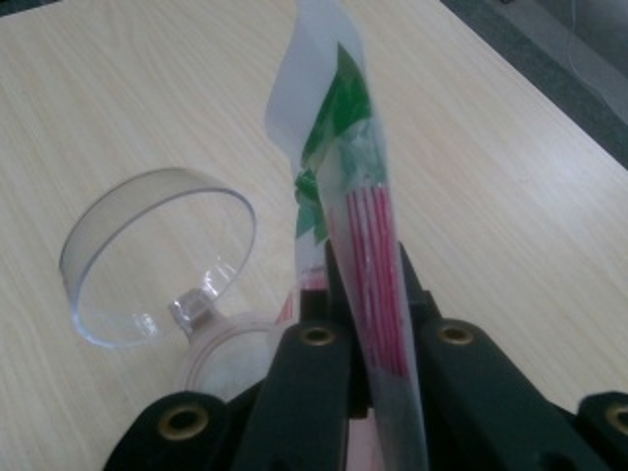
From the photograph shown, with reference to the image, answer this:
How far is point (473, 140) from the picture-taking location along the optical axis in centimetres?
39.9

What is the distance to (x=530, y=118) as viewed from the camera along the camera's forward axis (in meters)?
0.421

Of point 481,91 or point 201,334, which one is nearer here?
point 201,334

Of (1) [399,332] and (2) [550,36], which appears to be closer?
(1) [399,332]

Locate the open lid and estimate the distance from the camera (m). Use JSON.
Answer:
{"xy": [159, 258], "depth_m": 0.208}

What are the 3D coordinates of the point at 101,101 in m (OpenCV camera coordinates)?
(-0.182, -0.115, 0.364)

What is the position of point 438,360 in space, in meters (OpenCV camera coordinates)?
(0.020, 0.020, 0.067)

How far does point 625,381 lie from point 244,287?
0.979 feet

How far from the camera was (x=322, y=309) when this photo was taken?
0.088 metres

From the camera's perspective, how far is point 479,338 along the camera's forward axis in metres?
0.073

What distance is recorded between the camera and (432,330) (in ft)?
0.246

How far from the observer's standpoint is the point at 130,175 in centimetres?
33.9

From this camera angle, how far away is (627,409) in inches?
2.31

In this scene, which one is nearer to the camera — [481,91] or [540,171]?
[540,171]

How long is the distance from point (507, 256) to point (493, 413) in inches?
12.89

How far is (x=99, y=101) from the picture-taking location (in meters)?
0.364

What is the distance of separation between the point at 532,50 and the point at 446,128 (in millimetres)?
1193

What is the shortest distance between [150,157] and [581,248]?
374 mm
